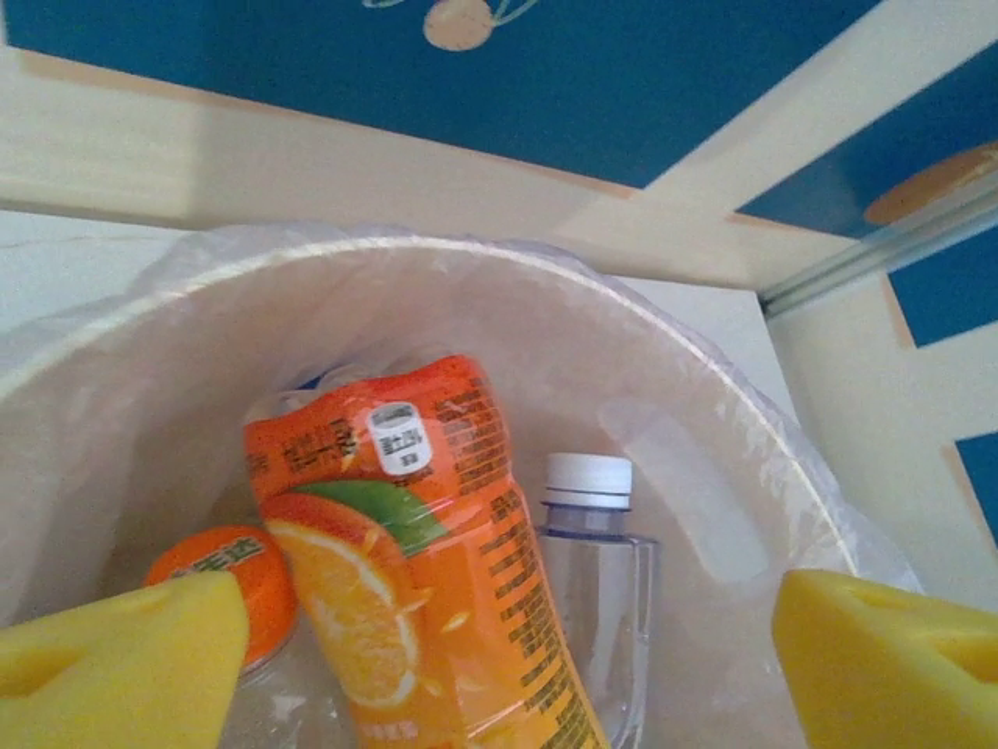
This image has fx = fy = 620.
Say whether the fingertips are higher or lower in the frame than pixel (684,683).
In the frame, the fingertips appear higher than pixel (684,683).
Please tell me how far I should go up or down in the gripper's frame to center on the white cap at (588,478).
Go 5 cm down.
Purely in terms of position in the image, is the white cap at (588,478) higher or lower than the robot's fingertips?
In the image, the white cap at (588,478) appears higher than the robot's fingertips.
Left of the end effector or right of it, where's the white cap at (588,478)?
Confirmed: right.
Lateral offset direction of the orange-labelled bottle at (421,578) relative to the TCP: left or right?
Left, I think.
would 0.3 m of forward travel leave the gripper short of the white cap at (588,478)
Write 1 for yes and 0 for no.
0
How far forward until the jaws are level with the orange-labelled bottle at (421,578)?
Approx. 3 cm.
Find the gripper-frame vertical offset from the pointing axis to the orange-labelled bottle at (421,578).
Move the gripper 2 cm down.
